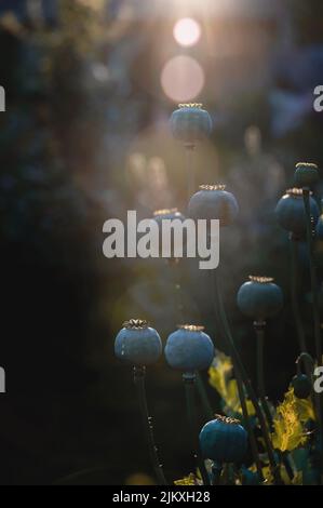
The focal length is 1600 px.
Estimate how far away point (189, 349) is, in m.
1.380
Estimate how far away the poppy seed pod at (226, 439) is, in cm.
136.1
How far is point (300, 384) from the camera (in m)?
1.424
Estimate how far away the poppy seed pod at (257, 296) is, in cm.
142.7
